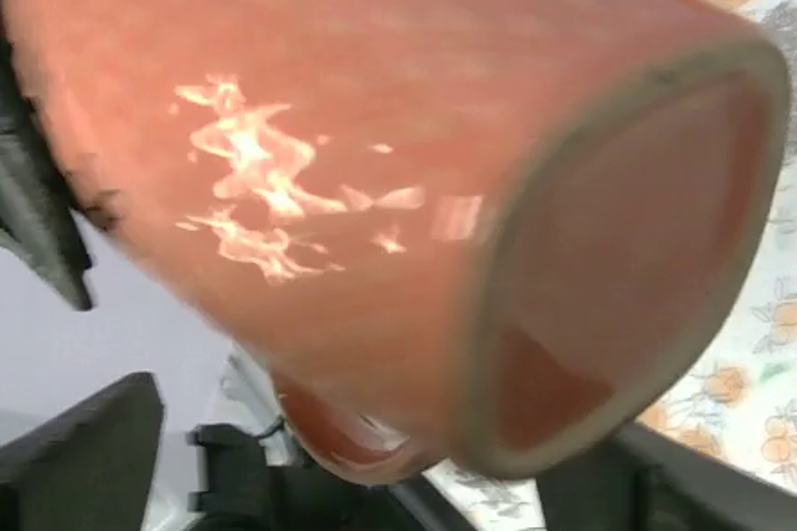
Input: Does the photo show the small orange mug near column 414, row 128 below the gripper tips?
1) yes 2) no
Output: 2)
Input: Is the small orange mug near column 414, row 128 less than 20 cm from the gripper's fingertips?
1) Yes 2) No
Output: 1)
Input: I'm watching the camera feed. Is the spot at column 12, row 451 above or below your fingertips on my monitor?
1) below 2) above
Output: 1)
